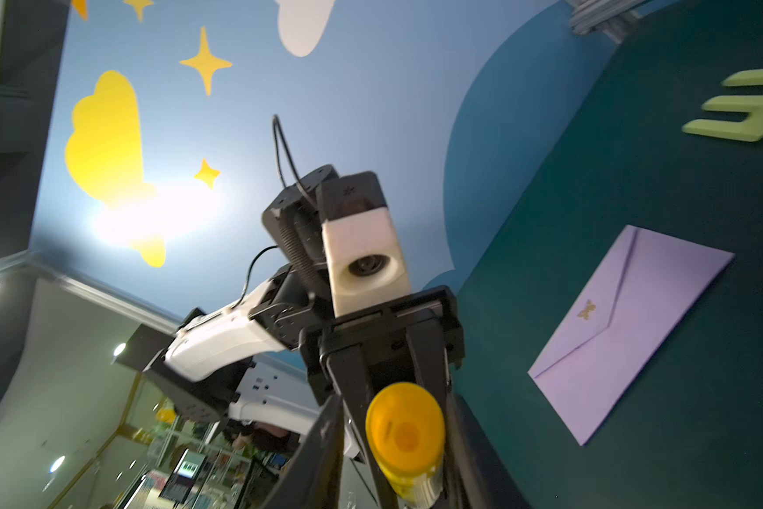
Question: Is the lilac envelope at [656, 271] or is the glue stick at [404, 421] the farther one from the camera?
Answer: The lilac envelope.

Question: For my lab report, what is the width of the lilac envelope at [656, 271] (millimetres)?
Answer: About 100 mm.

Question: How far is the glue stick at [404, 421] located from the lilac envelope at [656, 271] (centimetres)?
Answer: About 35.6 cm.

